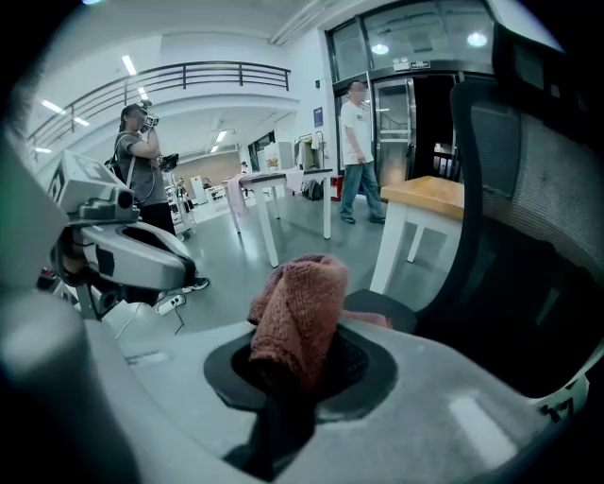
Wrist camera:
[INFO] the surface at [348, 125] distance from viewpoint (m): 1.29
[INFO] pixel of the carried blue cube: Not in this picture
[INFO] pixel of the red cloth: [297, 313]
[INFO] further back: the surface at [243, 337] or the surface at [244, 278]: surface at [244, 278]
